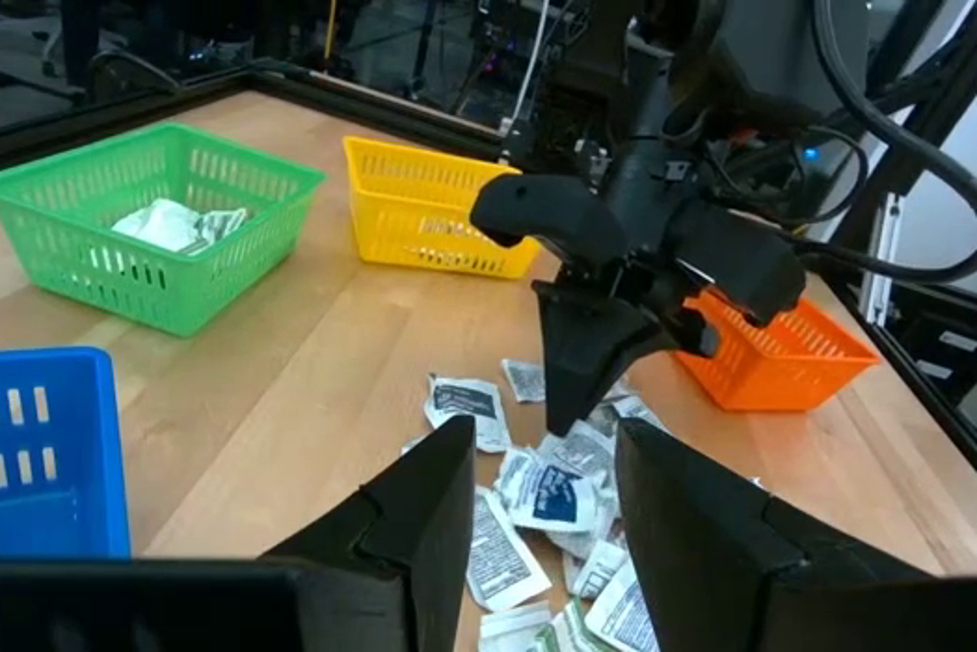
The sideways and vertical offset from the gripper's axis to the yellow bin @ (427, 205) is 4.9 cm to the left and 0.4 cm up.
Measured from the fingertips in the gripper frame, the green bin @ (62, 196) lies 23.6 cm to the left, 2.0 cm up and 22.8 cm forward.
The blue bin @ (0, 420) lies to the gripper's left.
The three-part move needed to put the fingertips on the long white packet @ (549, 496) is 1.9 cm to the right, 10.3 cm down and 13.6 cm forward.
The fingertips would draw level with the blue bin @ (0, 420) after a forward move of 7.9 cm.
Measured along the approach axis, the fingertips are short of the yellow bin @ (427, 205) by 31.0 cm.
